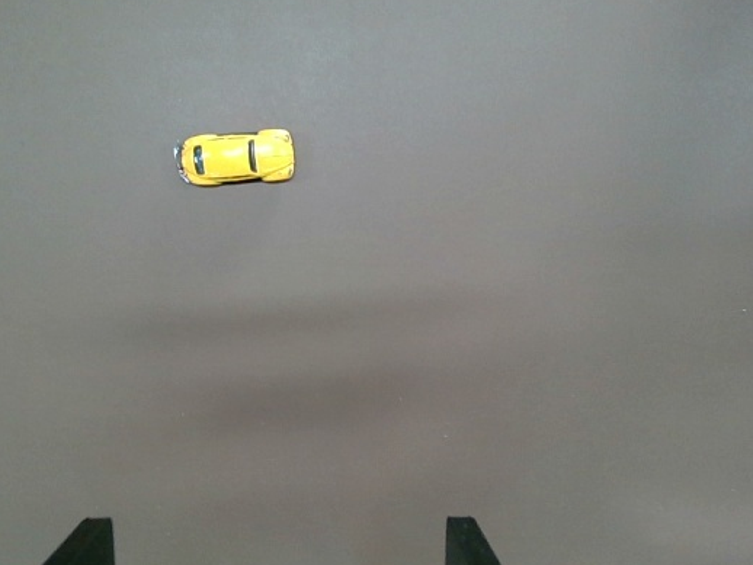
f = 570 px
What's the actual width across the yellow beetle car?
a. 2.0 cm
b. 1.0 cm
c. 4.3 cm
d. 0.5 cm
c. 4.3 cm
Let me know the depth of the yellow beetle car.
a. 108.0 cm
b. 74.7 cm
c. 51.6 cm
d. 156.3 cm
c. 51.6 cm
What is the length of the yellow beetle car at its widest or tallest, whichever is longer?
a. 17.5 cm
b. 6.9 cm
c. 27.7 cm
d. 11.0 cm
d. 11.0 cm
